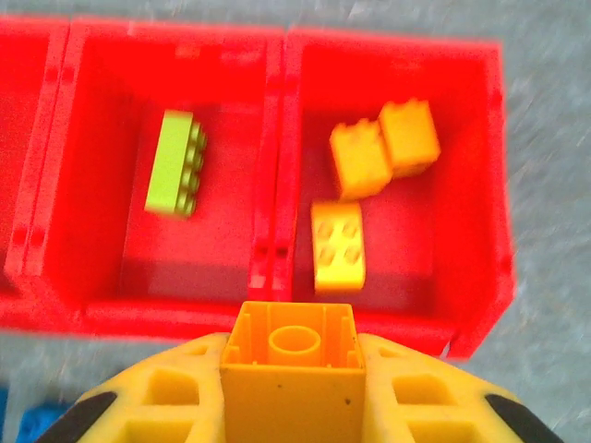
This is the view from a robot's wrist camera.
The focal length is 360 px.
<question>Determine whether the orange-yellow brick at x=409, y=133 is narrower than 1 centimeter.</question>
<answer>nope</answer>
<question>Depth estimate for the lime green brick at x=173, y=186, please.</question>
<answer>About 22.9 centimeters from the camera.</answer>
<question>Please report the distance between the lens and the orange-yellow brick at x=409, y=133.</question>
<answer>That's 23.6 centimeters.</answer>
